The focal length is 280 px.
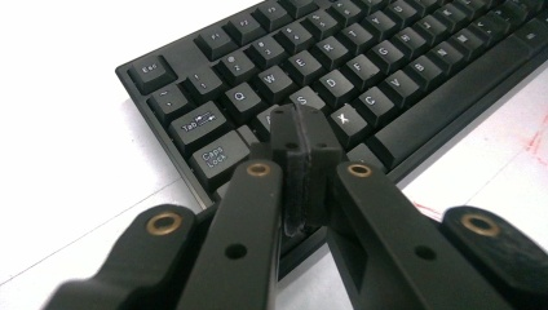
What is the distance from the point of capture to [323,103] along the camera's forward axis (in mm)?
134

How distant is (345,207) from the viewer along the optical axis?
6.6cm

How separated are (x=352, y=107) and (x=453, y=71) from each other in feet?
0.209

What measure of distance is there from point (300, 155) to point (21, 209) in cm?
13.0

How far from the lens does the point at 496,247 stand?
0.168 ft

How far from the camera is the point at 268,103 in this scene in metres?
0.139

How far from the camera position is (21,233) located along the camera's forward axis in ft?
0.388

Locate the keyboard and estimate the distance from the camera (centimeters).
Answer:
(389, 71), 14.9 centimeters

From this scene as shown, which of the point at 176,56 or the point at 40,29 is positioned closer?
the point at 176,56

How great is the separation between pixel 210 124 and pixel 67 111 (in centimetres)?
8.3

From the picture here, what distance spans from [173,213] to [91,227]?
0.283 ft

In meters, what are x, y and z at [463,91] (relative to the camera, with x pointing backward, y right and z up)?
(-0.142, 0.098, 0.032)

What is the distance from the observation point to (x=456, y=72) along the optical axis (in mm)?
154

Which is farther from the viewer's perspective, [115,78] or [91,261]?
[115,78]

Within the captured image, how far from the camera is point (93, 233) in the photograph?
12.0 centimetres

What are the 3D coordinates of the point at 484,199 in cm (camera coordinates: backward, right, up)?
(-13.4, 10.2, -2.2)

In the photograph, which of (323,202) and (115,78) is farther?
(115,78)

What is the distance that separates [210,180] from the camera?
11.5cm
